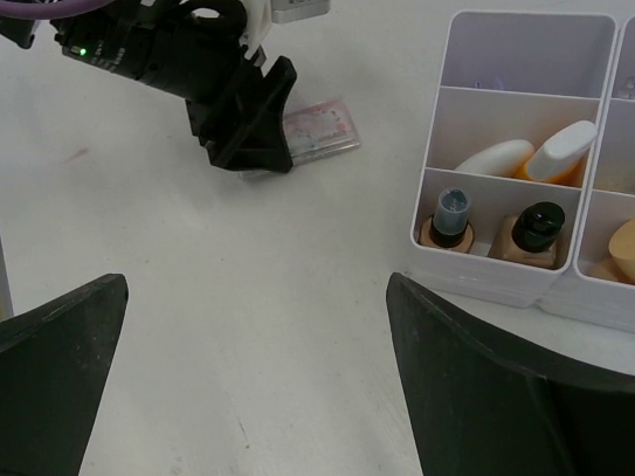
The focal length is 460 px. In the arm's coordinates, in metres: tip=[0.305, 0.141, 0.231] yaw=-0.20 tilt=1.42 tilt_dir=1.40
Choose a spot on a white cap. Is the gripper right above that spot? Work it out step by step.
White cap: at (561, 152)
Spot straight below the gripper: (319, 406)
Offset right in the image ~ 0.153 m
Offset up in the image ~ 0.110 m
Image right, in the arm's axes = (cos(yaw), sin(yaw)) = (cos(-0.20), sin(-0.20)) = (0.980, -0.199)
Image up, in the arm's axes = (-sin(yaw), cos(yaw)) = (0.199, 0.980)
Move = offset right * image right + offset up * image up = 0.153 * (0.980, -0.199) + 0.110 * (0.199, 0.980) = (0.172, 0.077) m
Target = tip + move = (0.305, 0.141) + (0.172, 0.077) = (0.477, 0.218) m
Length of the move = sqrt(0.172**2 + 0.077**2) = 0.188 m
Lined up (within 0.02 m)? 0.188 >= 0.02, so no
